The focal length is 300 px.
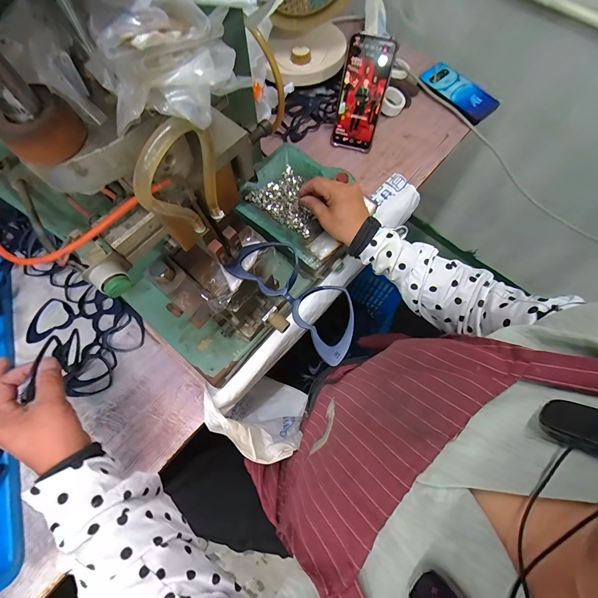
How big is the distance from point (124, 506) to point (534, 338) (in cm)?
40.3

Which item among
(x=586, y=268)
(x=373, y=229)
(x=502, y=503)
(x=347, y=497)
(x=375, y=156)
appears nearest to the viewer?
(x=502, y=503)

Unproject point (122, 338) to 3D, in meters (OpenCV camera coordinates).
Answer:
(-0.273, 0.061, 0.469)

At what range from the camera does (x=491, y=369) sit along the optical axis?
24.5 cm

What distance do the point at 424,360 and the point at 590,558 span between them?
0.531 feet

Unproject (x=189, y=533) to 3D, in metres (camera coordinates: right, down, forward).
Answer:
(-0.115, 0.246, 0.319)

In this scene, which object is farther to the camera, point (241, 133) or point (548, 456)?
point (241, 133)

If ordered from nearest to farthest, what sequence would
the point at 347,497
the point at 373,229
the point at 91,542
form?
the point at 347,497 → the point at 91,542 → the point at 373,229

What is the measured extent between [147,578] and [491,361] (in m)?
0.343

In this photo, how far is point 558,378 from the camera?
0.210 m

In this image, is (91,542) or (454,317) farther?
(454,317)

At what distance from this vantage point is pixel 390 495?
0.212 meters

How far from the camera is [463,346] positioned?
0.281 m

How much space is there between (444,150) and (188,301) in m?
0.580

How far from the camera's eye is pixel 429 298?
410 millimetres

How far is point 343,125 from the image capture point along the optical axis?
0.564 m

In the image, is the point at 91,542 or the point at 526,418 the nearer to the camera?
the point at 526,418

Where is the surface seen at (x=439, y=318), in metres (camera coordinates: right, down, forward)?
(0.200, 0.028, 0.431)

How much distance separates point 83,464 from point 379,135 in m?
0.676

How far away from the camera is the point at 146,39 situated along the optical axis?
0.397 feet

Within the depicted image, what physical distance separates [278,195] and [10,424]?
418 mm

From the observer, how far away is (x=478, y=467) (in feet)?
0.655

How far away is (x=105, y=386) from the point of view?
1.460 ft
